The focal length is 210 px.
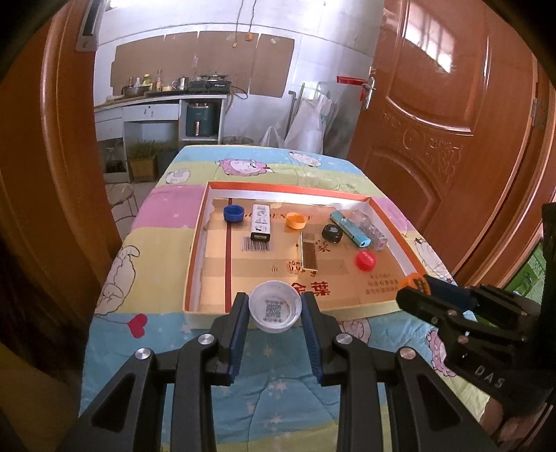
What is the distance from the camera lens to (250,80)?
154.3cm

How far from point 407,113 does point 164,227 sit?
35.50 inches

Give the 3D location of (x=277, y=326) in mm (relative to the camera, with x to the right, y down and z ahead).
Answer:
(1, 47, 113)

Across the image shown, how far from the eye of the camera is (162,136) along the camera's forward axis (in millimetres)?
1555

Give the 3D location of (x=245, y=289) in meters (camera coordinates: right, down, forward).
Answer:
(-0.032, 0.049, 0.219)

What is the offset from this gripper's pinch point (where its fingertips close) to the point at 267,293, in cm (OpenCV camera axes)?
(-0.5, -0.6, -0.8)

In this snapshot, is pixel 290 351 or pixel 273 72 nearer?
pixel 290 351

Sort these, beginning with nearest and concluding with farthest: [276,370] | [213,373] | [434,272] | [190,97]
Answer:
[213,373] < [276,370] < [434,272] < [190,97]

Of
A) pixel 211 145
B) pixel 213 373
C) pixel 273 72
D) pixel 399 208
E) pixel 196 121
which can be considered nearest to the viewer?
pixel 213 373

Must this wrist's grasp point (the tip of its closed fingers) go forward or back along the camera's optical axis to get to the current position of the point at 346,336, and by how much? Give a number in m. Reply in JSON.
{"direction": "back", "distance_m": 0.051}

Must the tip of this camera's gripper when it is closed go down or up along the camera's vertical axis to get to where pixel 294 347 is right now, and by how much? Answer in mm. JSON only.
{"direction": "down", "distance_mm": 62}

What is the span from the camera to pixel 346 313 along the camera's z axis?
7.64 inches

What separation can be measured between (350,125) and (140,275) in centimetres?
168.8

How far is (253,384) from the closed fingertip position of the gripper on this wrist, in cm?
8.7

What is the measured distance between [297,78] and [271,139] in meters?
1.014

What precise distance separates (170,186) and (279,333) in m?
0.317

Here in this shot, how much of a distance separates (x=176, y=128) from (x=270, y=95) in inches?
36.51

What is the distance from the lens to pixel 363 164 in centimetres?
94.4

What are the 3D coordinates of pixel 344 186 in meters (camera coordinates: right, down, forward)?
(0.162, -0.136, 0.478)

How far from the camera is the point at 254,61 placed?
141.7 cm

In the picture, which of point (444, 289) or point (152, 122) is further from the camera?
point (152, 122)

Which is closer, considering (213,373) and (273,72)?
(213,373)

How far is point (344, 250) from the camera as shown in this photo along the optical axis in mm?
291

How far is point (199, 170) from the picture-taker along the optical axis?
1.384ft

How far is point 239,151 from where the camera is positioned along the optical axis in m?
0.540

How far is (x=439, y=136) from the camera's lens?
491mm

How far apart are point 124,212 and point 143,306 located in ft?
4.743
